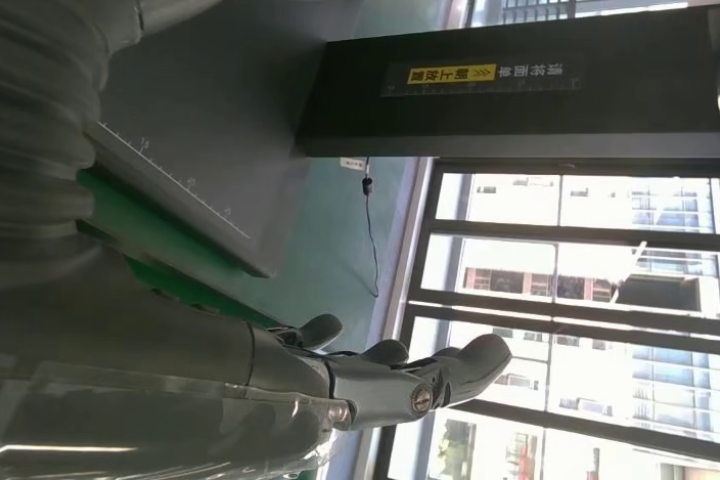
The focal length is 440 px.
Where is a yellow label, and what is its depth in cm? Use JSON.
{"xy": [456, 73], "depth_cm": 45.7}
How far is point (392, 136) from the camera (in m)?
0.455
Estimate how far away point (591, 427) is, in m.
2.462
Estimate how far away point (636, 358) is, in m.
2.535
